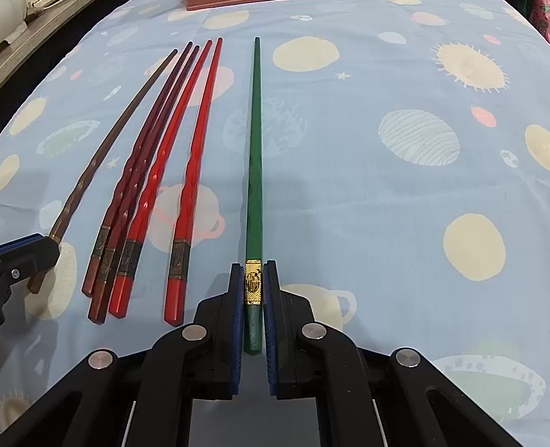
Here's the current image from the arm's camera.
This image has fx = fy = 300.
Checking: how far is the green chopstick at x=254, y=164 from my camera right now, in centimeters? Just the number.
16.0
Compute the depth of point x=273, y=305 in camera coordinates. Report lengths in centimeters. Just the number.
9.1
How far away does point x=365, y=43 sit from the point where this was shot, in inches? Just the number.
8.2
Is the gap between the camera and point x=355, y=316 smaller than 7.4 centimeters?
no
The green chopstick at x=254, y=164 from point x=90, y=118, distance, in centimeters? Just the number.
16.8
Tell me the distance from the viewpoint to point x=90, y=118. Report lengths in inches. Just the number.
8.5
